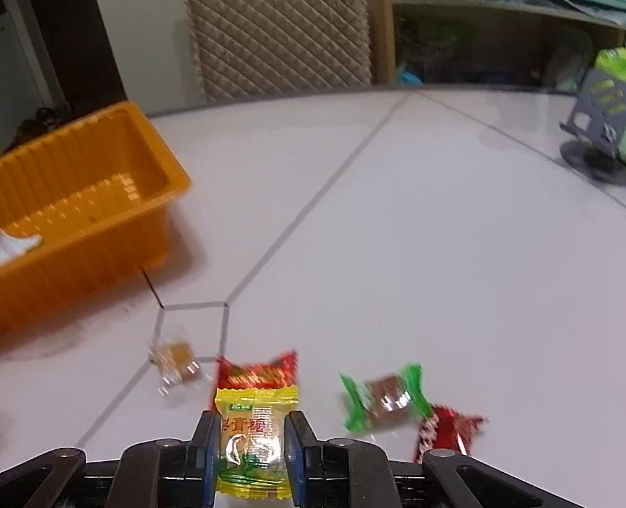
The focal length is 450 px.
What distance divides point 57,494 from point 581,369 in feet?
0.89

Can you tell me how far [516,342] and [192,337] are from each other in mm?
200

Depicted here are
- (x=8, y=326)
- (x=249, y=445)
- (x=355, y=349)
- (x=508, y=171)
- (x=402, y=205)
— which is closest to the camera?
(x=249, y=445)

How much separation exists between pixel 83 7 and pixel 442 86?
281.5 centimetres

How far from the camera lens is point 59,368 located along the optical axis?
0.862 feet

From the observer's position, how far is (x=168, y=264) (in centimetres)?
33.1

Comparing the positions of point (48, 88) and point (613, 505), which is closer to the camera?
point (613, 505)

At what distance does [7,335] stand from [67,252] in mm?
94

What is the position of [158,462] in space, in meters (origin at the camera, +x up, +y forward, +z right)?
(-0.040, 0.079, -0.029)

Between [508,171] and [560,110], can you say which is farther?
[560,110]

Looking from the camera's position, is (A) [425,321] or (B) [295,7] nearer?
(A) [425,321]

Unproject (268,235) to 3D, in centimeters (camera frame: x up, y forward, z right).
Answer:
(1.4, 34.7, -3.3)

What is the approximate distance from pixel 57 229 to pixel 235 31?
82.5cm

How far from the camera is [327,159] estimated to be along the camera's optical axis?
42.8cm

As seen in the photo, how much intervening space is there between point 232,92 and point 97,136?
756 mm

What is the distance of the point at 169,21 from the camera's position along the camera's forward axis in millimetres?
1208

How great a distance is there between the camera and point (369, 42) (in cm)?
103.3

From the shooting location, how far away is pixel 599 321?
0.860 ft

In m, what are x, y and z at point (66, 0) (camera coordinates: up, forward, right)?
(1.727, 2.368, -1.513)

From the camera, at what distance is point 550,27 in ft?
3.67

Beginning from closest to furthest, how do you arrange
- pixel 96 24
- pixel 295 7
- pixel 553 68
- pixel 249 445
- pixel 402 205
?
pixel 249 445
pixel 402 205
pixel 295 7
pixel 553 68
pixel 96 24

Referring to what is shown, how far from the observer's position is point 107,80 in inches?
109.01

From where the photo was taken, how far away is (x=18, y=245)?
0.34m
